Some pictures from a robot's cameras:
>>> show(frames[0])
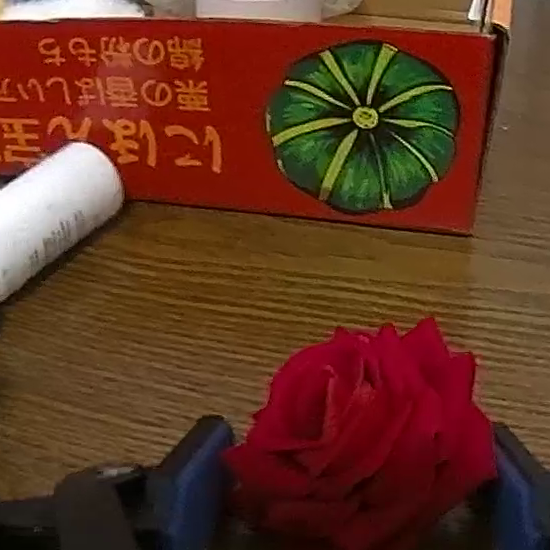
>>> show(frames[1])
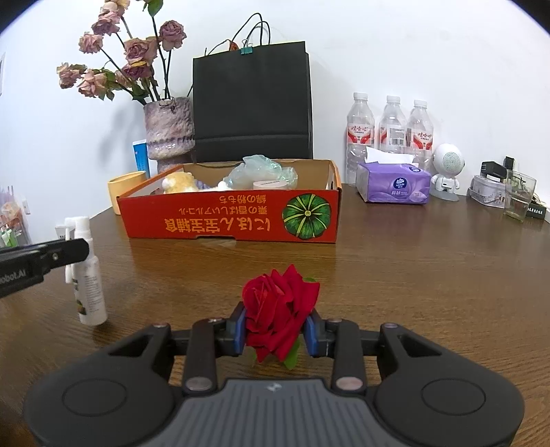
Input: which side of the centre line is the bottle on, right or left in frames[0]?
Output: left
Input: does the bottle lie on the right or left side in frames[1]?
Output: right
